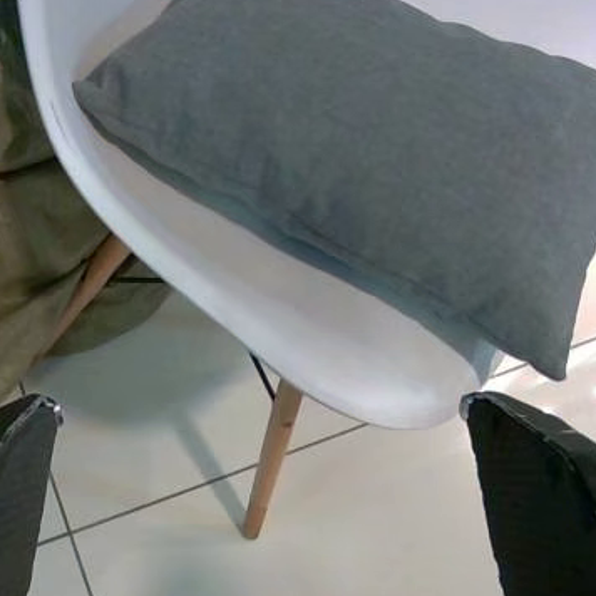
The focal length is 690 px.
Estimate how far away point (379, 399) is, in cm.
50.9
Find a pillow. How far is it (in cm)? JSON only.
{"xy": [394, 144], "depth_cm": 48.8}
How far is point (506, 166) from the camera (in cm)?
48.8
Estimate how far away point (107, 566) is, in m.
0.827
